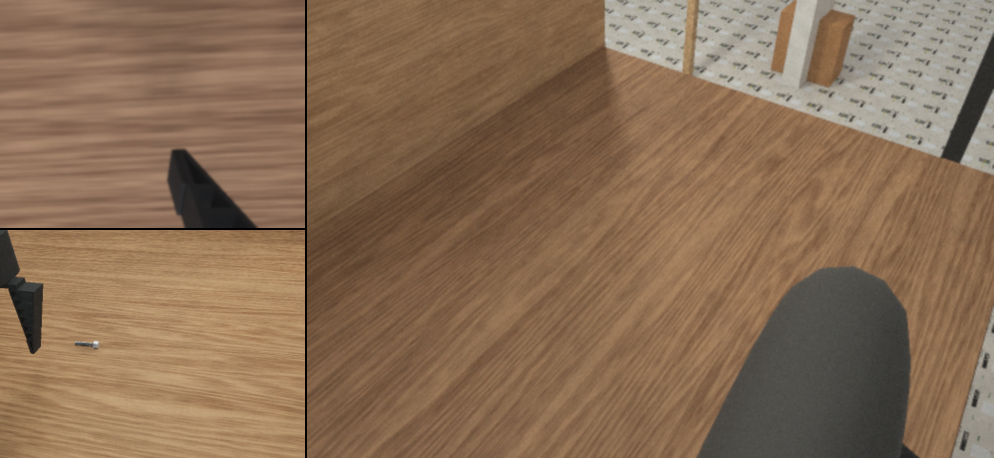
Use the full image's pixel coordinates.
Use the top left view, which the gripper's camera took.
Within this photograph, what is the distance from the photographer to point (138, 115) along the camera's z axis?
173 mm

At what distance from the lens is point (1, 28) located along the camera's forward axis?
144 mm

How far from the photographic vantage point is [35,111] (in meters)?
0.17

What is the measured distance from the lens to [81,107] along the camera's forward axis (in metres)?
0.17

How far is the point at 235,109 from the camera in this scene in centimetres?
17.8
